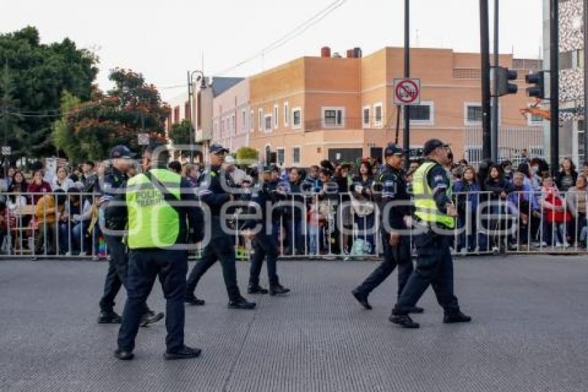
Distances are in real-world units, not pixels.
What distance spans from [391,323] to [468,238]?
6097 mm

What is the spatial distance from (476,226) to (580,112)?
1628 centimetres

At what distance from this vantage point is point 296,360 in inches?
268

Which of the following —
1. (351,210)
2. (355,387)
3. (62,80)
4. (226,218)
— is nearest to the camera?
(355,387)

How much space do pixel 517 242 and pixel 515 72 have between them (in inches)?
130

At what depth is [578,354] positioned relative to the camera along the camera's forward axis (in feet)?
22.7

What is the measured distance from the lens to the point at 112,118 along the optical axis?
131 feet

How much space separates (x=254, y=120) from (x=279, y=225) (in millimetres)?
44742

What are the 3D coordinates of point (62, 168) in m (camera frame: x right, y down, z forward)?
(-4.39, -0.52, 15.30)

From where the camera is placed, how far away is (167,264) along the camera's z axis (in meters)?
6.93

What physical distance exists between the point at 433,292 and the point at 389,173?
218 centimetres

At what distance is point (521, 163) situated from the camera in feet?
54.5

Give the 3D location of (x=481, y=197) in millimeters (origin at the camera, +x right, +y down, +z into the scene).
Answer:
(3227, 18, 13922)

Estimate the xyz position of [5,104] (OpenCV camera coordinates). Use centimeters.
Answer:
(-1569, -498, 4384)

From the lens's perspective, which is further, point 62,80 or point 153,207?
point 62,80

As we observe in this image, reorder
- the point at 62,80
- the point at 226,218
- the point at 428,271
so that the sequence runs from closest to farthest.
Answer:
the point at 428,271 < the point at 226,218 < the point at 62,80

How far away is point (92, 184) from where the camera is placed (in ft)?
45.3

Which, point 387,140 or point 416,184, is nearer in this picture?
point 416,184

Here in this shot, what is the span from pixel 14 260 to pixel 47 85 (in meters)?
38.0

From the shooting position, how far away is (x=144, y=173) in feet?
23.1

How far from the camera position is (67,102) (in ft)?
147

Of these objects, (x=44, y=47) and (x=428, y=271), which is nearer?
(x=428, y=271)

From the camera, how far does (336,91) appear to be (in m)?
49.1
